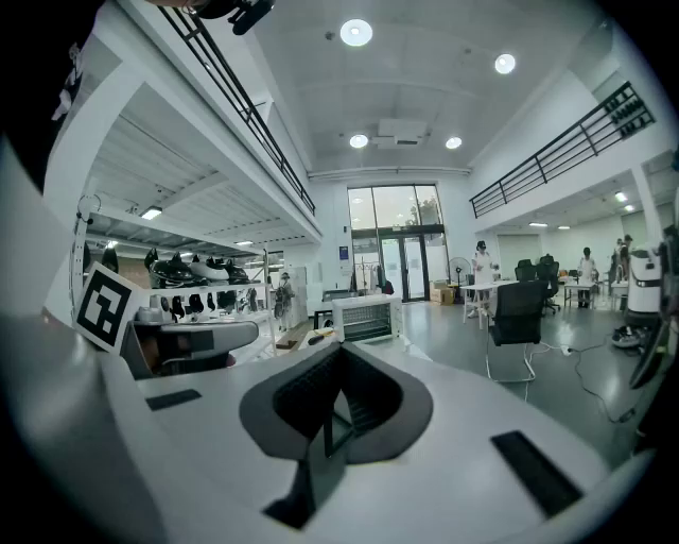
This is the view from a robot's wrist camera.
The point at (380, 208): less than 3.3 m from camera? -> nope
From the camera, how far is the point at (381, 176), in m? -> 5.23 m
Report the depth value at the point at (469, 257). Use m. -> 4.69 m
